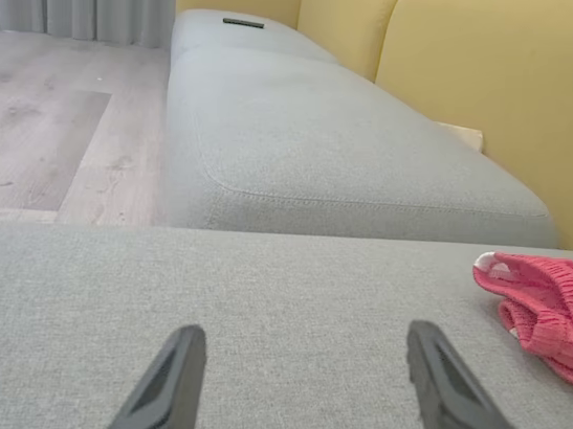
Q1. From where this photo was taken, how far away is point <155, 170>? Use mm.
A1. Roughly 1616mm.

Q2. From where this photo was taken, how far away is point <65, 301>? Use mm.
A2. Roughly 308mm.

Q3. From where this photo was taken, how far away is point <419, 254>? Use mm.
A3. Roughly 455mm.

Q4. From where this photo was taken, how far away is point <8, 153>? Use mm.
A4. Roughly 1550mm.

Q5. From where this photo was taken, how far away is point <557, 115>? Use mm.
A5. Roughly 876mm.

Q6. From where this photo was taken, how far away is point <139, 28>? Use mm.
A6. Roughly 3675mm.

